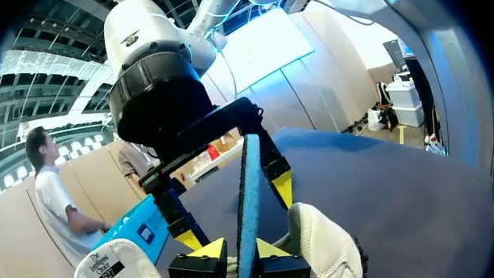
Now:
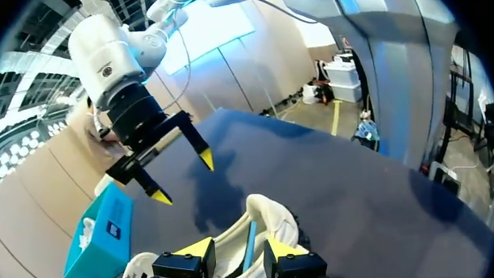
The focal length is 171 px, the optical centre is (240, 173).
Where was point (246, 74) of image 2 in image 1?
[311, 98]
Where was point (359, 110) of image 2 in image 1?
[423, 135]
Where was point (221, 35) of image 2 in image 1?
[281, 56]
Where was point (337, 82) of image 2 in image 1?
[399, 105]
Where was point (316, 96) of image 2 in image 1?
[380, 121]
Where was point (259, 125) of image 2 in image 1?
[322, 140]
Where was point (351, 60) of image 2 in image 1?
[410, 79]
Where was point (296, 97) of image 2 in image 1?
[362, 124]
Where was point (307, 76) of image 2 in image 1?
[370, 100]
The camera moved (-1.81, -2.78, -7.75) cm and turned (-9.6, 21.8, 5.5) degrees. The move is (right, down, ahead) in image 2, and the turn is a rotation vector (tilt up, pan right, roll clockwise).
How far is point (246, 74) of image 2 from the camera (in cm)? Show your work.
Same point in image 1: (311, 98)
Lens distortion: too large to triangulate
Estimated depth ≈ 199.1 cm
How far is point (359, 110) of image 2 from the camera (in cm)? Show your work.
Same point in image 1: (423, 135)
Lens distortion: too large to triangulate
Estimated depth ≈ 153.7 cm
